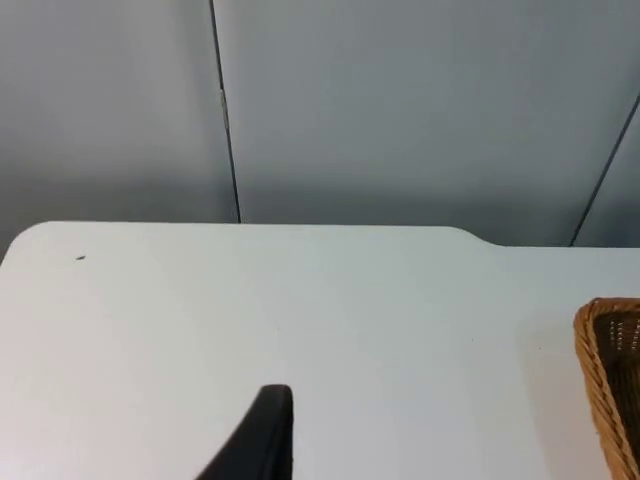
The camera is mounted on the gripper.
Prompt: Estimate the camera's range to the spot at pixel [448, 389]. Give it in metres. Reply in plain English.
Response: Measured from the camera, the spot at pixel [448, 389] is 0.553 meters away.

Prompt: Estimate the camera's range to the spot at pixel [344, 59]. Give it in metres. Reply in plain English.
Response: Measured from the camera, the spot at pixel [344, 59] is 0.593 meters away.

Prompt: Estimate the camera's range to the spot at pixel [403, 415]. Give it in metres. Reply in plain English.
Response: Measured from the camera, the spot at pixel [403, 415] is 0.534 meters away.

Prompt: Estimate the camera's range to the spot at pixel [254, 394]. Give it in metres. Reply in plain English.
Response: Measured from the camera, the spot at pixel [254, 394] is 0.549 meters away.

